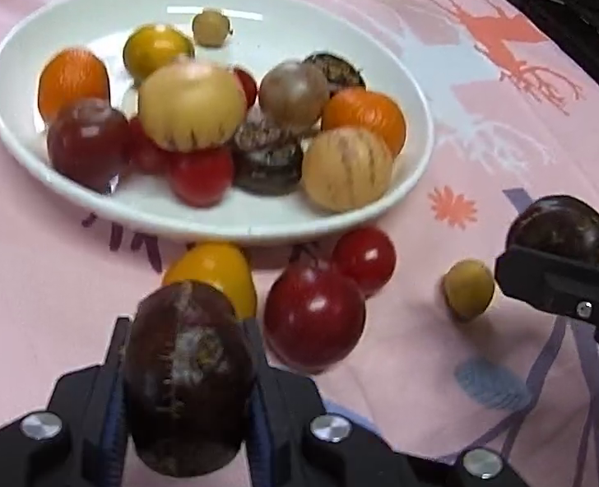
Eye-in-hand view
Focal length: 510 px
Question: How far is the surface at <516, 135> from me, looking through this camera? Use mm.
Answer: 364

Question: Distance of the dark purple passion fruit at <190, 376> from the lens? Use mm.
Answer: 93

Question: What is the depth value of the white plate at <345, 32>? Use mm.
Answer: 345

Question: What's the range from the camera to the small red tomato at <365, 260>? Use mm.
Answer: 220

